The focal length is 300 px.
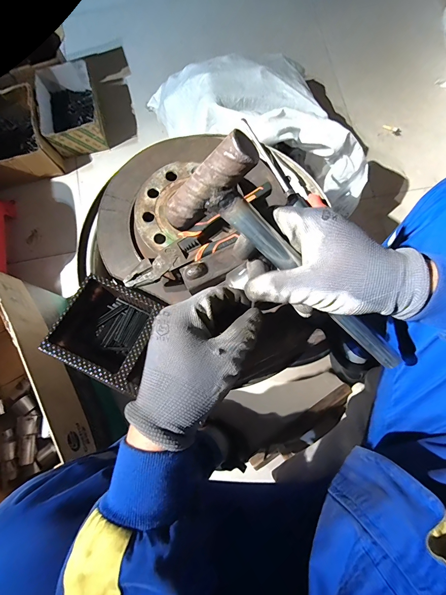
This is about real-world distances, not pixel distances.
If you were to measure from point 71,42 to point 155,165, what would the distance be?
768 mm

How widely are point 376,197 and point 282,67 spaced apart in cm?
40.6

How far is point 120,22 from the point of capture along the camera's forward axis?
0.86m

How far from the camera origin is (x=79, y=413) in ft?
1.71

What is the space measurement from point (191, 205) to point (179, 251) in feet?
0.53

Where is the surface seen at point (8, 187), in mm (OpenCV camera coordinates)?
(-548, -282, 762)

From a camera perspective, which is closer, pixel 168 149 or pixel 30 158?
pixel 168 149

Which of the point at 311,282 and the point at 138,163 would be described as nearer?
the point at 311,282

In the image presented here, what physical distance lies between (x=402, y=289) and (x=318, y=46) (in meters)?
1.00

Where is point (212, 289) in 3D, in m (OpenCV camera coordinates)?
(-0.008, -0.007, 0.240)

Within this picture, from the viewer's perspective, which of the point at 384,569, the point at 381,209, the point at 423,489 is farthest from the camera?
the point at 381,209

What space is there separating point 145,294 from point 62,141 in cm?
58.8

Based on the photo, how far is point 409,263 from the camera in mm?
227

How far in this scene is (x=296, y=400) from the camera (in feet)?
2.31

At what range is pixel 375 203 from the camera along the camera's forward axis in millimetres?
813

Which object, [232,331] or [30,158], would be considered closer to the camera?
[232,331]

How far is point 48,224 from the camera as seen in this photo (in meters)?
0.79

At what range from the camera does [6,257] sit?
0.72 m

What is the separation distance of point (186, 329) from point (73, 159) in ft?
2.61

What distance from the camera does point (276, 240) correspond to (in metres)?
0.23

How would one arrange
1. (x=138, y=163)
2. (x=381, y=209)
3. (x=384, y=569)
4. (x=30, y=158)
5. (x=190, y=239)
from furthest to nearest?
(x=381, y=209), (x=30, y=158), (x=138, y=163), (x=190, y=239), (x=384, y=569)

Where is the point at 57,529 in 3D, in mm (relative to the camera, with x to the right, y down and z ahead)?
(-138, 193, 248)

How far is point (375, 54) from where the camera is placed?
87.2 cm
